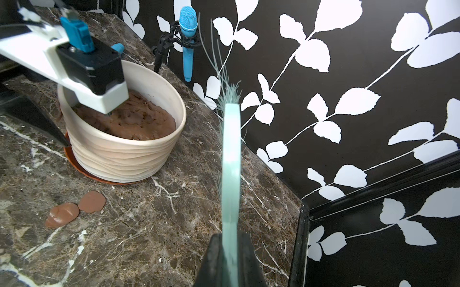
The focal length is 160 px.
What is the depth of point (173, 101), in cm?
38.7
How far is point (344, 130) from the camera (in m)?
0.526
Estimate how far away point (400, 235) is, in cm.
41.8
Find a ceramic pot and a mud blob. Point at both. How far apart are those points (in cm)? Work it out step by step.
Ceramic pot: at (118, 159), depth: about 27.4 cm
Mud blob: at (91, 203), depth: about 32.2 cm
Difference across the image: about 12.2 cm
Depth difference = 32.2 - 27.4 = 4.8 cm
Total distance = sqrt(difference across the image^2 + depth difference^2) = sqrt(12.2^2 + 4.8^2) = 13.1 cm
